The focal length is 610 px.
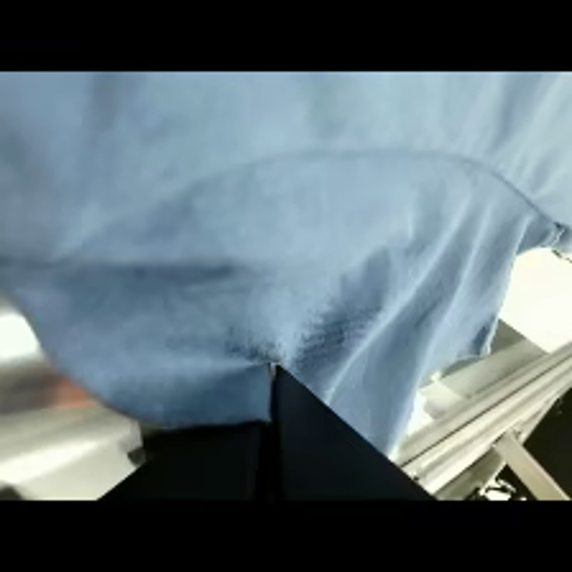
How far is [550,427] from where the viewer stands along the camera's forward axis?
63.9 centimetres
